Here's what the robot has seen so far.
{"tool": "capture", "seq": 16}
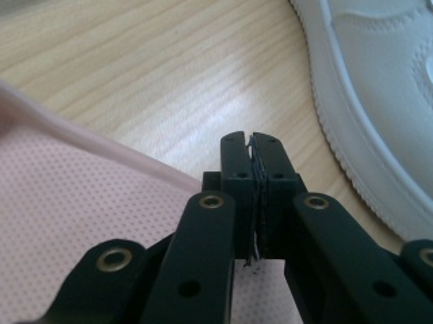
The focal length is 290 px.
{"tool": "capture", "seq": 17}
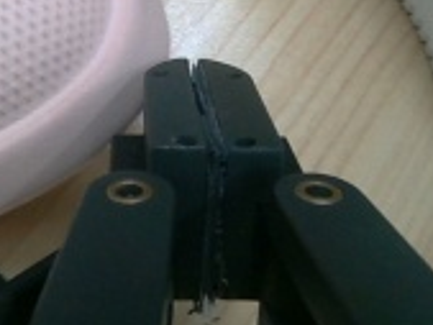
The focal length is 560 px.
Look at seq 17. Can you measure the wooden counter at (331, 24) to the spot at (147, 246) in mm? Roughly 117 millimetres in a straight line.
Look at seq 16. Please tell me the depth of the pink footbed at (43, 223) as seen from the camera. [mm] Looks like 100 millimetres.
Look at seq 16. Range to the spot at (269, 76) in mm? I'd say 162 millimetres.
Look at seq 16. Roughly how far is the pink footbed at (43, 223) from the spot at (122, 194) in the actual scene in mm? It's about 26 millimetres.
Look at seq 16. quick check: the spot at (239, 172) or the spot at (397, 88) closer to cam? Going with the spot at (239, 172).
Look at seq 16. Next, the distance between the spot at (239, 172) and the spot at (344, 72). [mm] Best guess: 86 millimetres.
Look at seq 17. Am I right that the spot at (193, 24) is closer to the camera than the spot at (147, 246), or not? no
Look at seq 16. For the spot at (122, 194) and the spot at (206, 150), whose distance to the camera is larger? The spot at (206, 150) is the more distant one.
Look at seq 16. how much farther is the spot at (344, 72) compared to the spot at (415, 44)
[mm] Estimated 28 millimetres.
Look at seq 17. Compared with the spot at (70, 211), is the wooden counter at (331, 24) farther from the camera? yes
